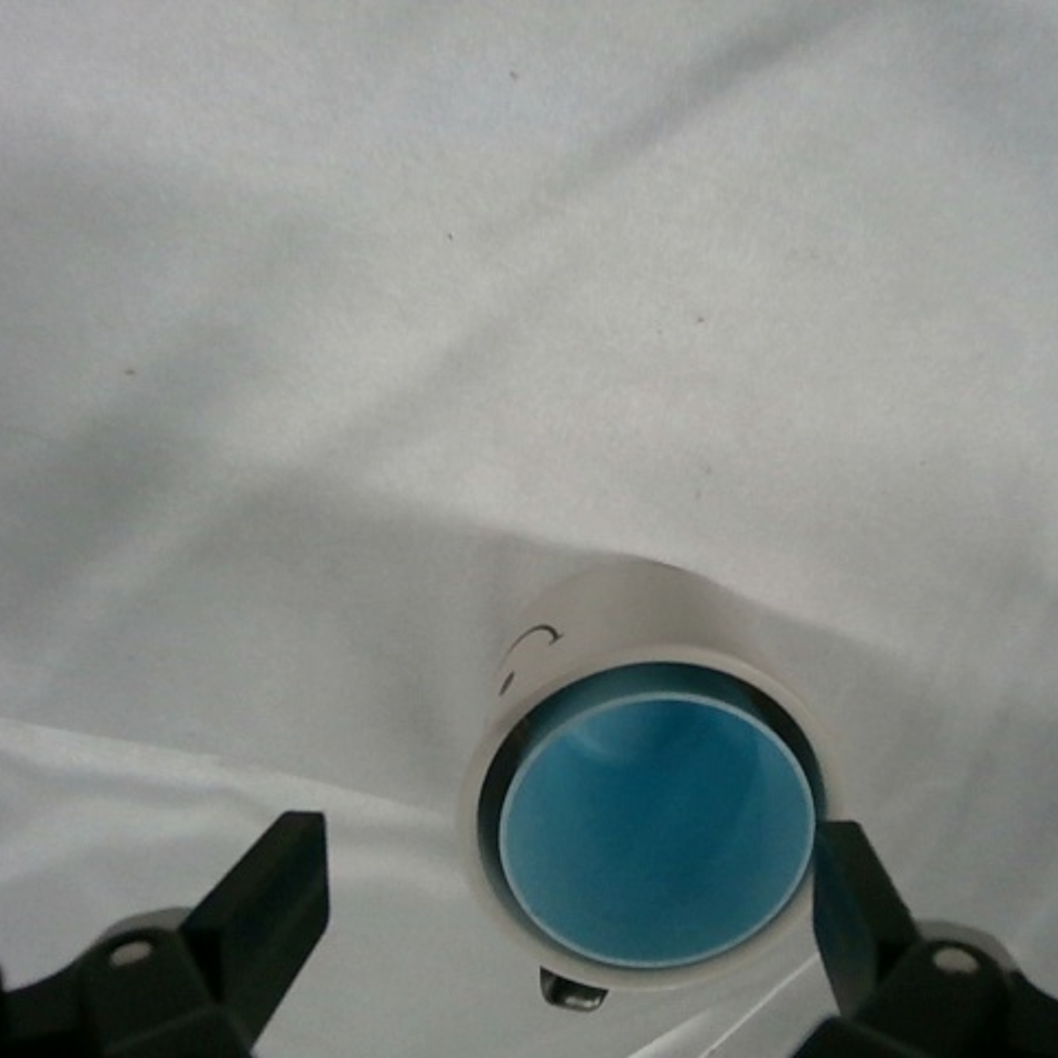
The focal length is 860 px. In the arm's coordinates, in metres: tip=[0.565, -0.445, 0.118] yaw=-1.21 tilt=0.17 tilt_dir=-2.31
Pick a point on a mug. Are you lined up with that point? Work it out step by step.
Mug: at (576, 629)
Spot straight below the gripper: (566, 642)
Offset right in the image ≈ 0.003 m
Offset up in the image ≈ 0.024 m
Image right, in the arm's axes = (cos(yaw), sin(yaw)) = (cos(-1.21), sin(-1.21)) = (0.353, -0.936)
Image up, in the arm's axes = (-sin(yaw), cos(yaw)) = (0.936, 0.353)
Move = offset right × image right + offset up × image up = 0.003 × (0.353, -0.936) + 0.024 × (0.936, 0.353) = (0.024, 0.006) m
New position = tip + move = (0.565, -0.445) + (0.024, 0.006) = (0.589, -0.439) m
Distance to move = √(0.024² + 0.006²) = 0.025 m
Lined up (within 0.02 m)? 0.025 ≥ 0.02, so no
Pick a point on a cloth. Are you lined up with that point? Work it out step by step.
Cloth: at (620, 265)
Spot straight below the gripper: (566, 642)
Offset right in the image ≈ 0.020 m
Offset up in the image ≈ 0.119 m
Image right, in the arm's axes = (cos(yaw), sin(yaw)) = (cos(-1.21), sin(-1.21)) = (0.353, -0.936)
Image up, in the arm's axes = (-sin(yaw), cos(yaw)) = (0.936, 0.353)
Move = offset right × image right + offset up × image up = 0.020 × (0.353, -0.936) + 0.119 × (0.936, 0.353) = (0.118, 0.023) m
New position = tip + move = (0.565, -0.445) + (0.118, 0.023) = (0.683, -0.422) m
Distance to move = √(0.118² + 0.023²) = 0.120 m
Lined up (within 0.02 m)? 0.120 ≥ 0.02, so no
